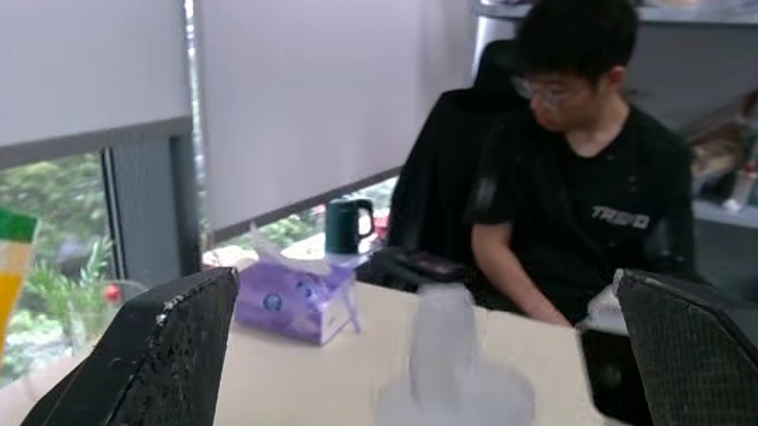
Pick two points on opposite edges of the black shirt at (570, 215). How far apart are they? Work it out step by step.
Actual span: about 41.2 cm
Endpoints: (469, 218), (690, 212)
Span in pixels = sqrt((690 - 469)^2 + (218 - 212)^2) = 221 px
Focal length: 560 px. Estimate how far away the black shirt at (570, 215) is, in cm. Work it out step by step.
Distance from the camera = focal length * actual span / span in pixels = 560 * 41.2 / 221 = 104.4 cm
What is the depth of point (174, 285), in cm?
8.6
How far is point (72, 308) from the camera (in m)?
0.441
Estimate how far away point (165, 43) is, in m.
0.899
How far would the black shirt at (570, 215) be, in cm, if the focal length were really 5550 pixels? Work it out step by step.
Distance from the camera = focal length * actual span / span in pixels = 5550 * 41.2 / 221 = 1034.7 cm
